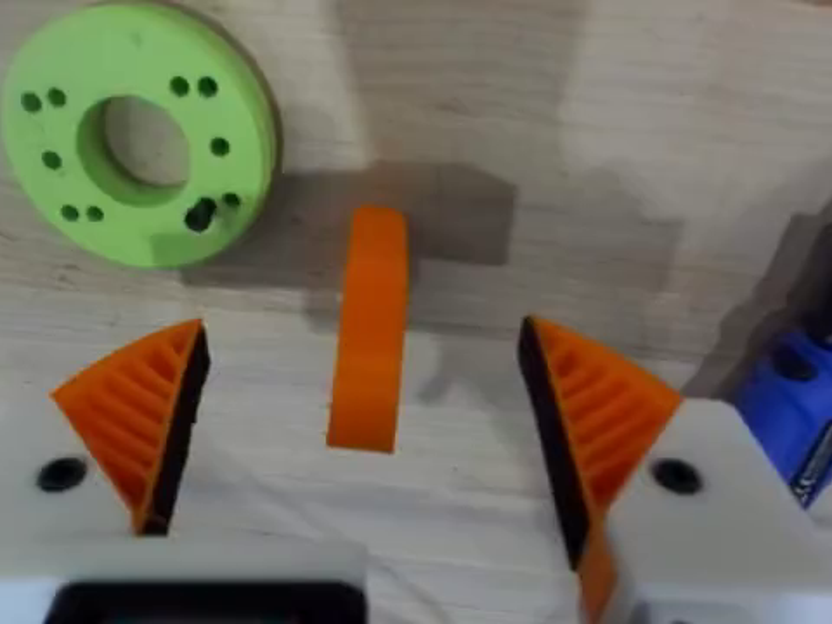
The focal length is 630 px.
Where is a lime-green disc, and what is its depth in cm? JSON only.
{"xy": [122, 51], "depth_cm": 19.3}
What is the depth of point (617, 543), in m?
0.10
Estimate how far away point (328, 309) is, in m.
0.26
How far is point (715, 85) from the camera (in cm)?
21.0
